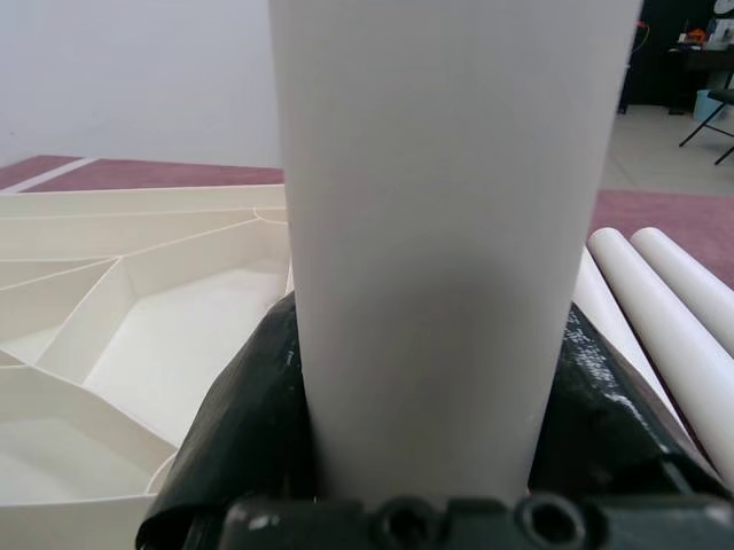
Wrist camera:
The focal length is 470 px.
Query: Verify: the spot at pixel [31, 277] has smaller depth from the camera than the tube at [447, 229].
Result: nope
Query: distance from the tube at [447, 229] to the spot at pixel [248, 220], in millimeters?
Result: 273 mm
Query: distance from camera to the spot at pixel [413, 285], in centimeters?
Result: 5.2 cm
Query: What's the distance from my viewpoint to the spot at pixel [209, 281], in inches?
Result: 11.1 in
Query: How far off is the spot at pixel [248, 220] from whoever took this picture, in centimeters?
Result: 30.8 cm
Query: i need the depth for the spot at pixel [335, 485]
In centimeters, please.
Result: 6.6 cm
